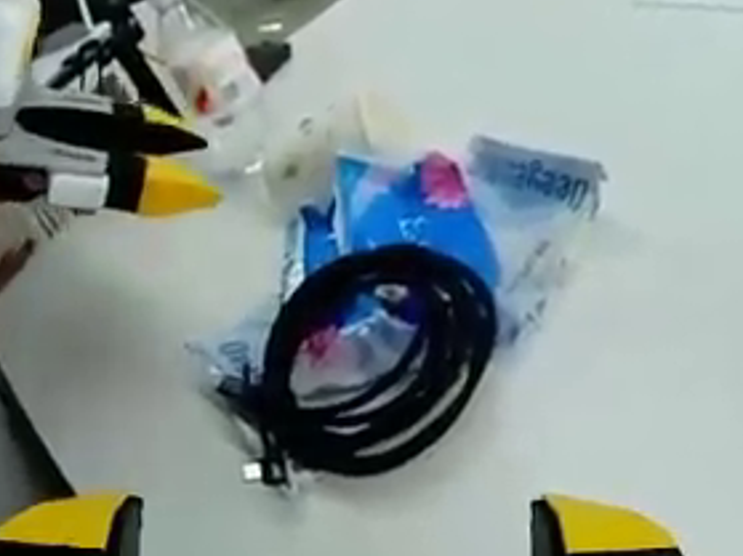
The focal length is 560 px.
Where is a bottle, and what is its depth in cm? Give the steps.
Location: (219, 86)
Edges: (175, 84), (247, 55)
Span in pixels = sqrt((247 - 175)^2 + (84 - 55)^2) = 78 px
True span: about 6.0 cm
Depth = focal length * true span / span in pixels = 560 * 6.0 / 78 = 43.1 cm
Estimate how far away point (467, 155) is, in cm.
33.8
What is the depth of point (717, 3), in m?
0.378
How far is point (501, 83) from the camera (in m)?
0.415
